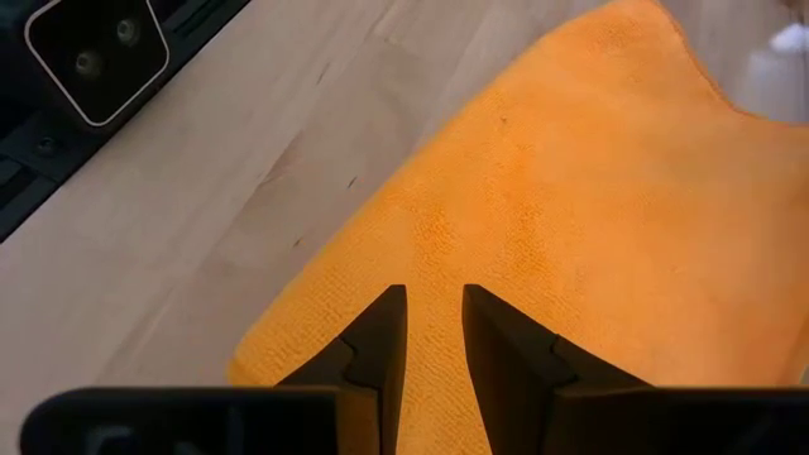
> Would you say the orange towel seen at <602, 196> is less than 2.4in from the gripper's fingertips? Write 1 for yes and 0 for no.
0
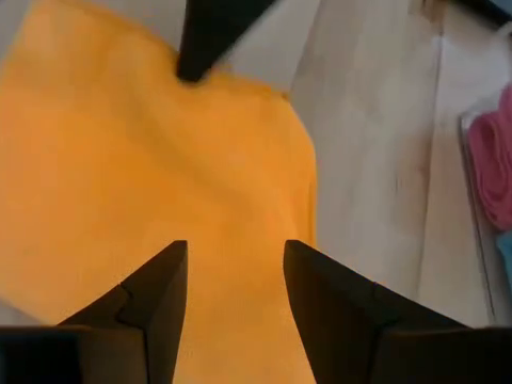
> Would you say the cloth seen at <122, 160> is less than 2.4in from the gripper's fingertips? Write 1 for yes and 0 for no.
0
